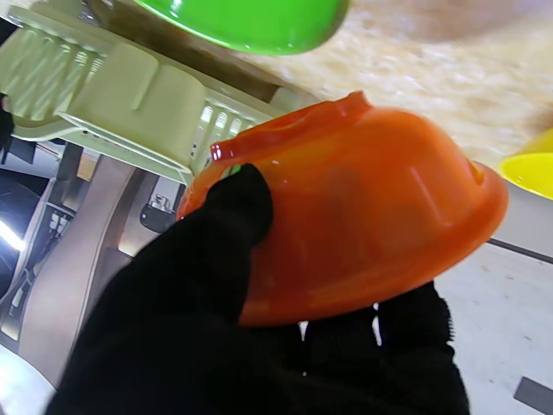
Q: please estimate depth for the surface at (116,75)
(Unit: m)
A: That's 0.337 m.
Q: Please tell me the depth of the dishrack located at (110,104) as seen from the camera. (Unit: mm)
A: I'd estimate 329 mm.
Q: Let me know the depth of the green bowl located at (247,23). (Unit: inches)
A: Roughly 8.7 in from the viewpoint.
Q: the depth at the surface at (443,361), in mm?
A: 98 mm from the camera.
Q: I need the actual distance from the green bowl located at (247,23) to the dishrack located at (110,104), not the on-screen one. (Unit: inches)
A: Estimated: 7.3 in.
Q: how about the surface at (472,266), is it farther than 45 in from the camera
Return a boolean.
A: False
